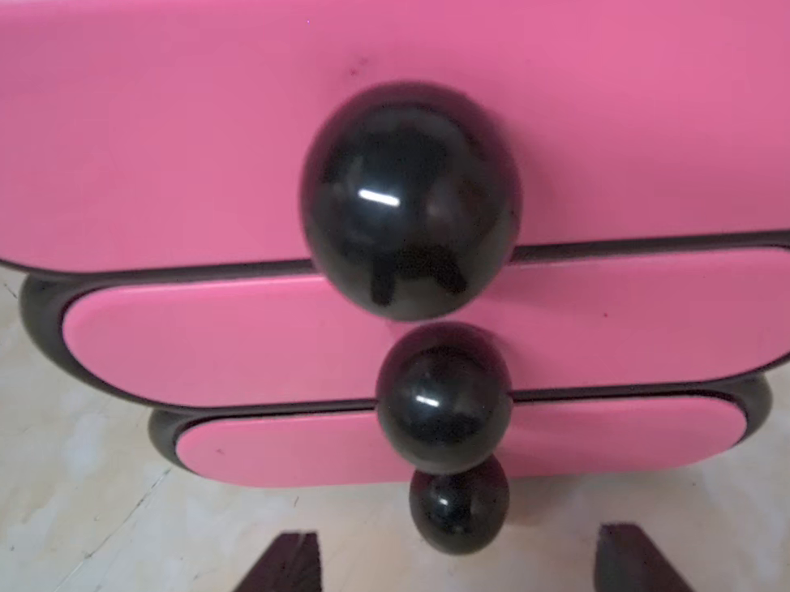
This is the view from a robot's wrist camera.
Query: Quick one: is the round black knob seen at [410, 192] under 2 centimetres wide?
Result: no
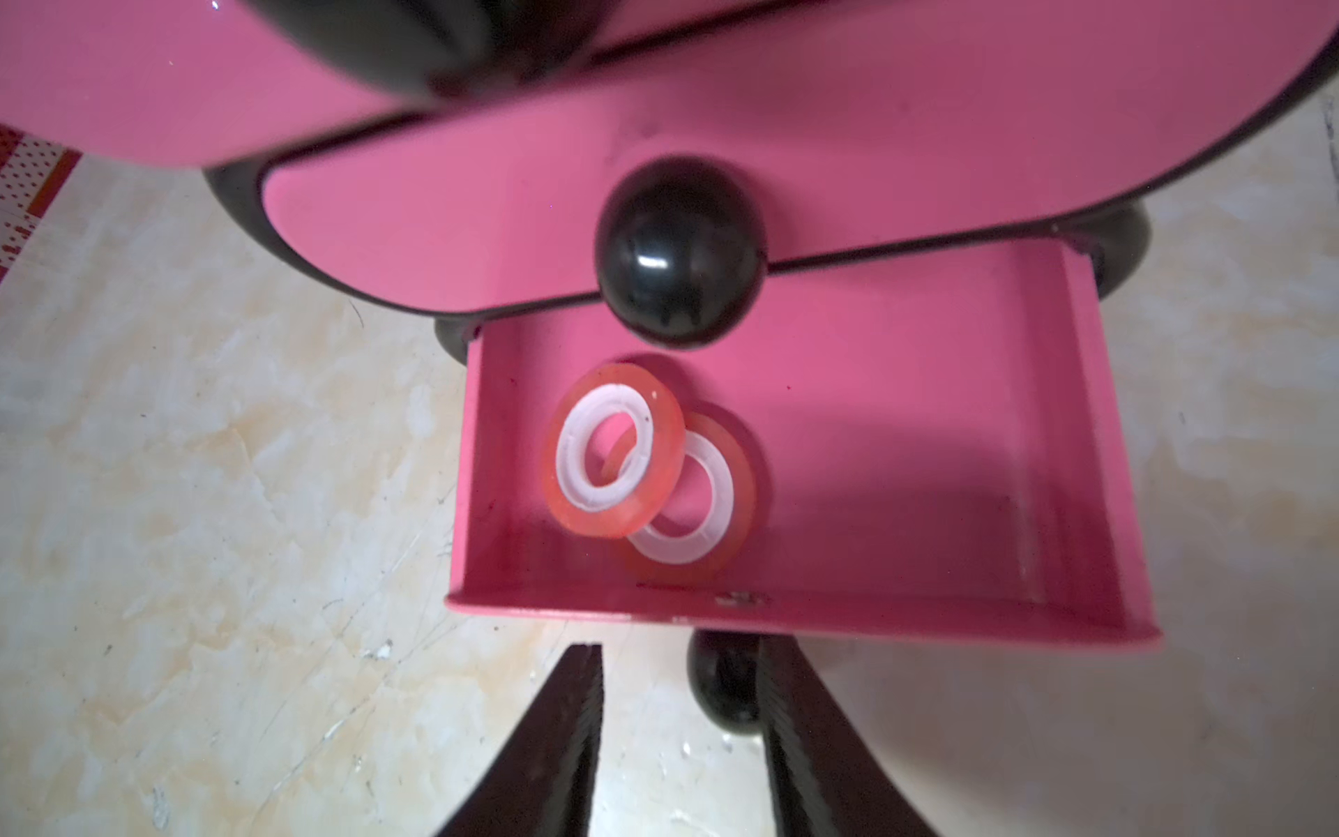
Query: Quick one: is the black knob seen at [681, 242] under 1.6 centimetres wide?
Result: no
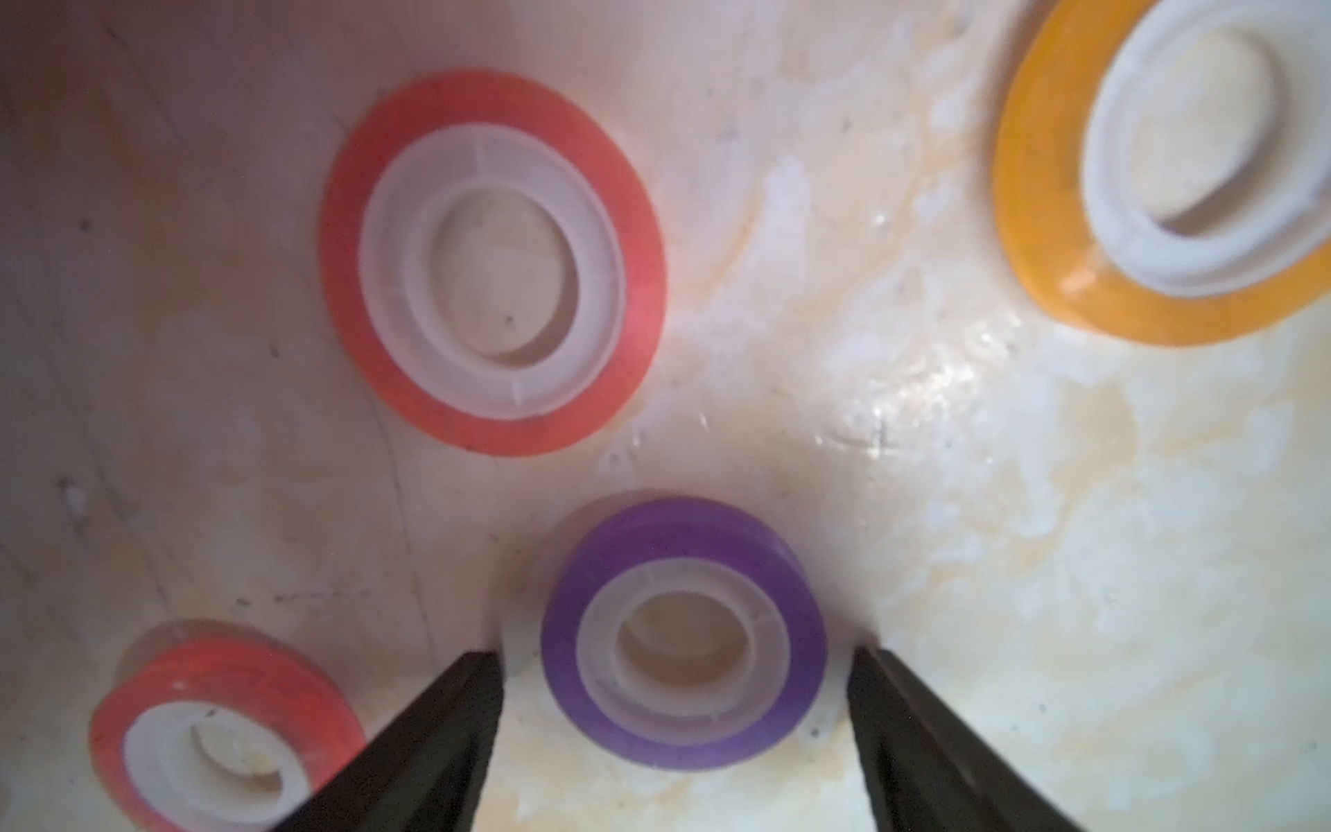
Query: Quick one: is the purple tape under 9 centimetres wide?
Result: yes
